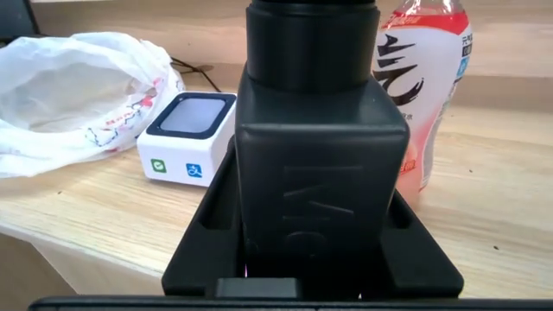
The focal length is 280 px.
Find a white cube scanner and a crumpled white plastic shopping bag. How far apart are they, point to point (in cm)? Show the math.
White cube scanner: pixel (187, 138), depth ≈ 30.3 cm
Crumpled white plastic shopping bag: pixel (78, 82), depth ≈ 53.0 cm
Offset in the image plane ≈ 30.3 cm
Depth offset = 53.0 − 30.3 = 22.7 cm
Distance = √(offset in the image plane² + depth offset²) = √(30.3² + 22.7²) = 37.9 cm
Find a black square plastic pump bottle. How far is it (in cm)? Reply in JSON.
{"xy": [315, 155], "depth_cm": 5.8}
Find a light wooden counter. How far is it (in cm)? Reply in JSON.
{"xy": [484, 225], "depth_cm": 26.4}
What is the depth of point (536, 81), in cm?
45.6
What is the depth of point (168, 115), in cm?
34.4
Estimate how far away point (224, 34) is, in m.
0.632
